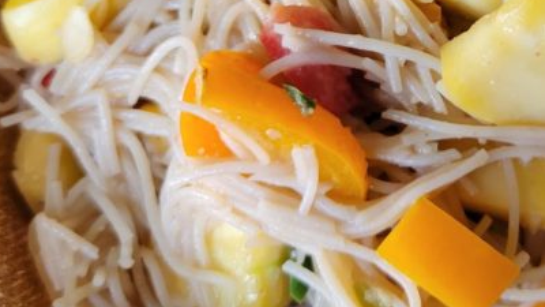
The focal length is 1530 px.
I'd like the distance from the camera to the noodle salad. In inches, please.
10.8
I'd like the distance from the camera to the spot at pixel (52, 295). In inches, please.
10.5
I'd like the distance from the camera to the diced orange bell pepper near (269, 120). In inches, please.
10.2
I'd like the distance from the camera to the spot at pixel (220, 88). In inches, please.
10.3
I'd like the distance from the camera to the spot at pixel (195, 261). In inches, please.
10.8
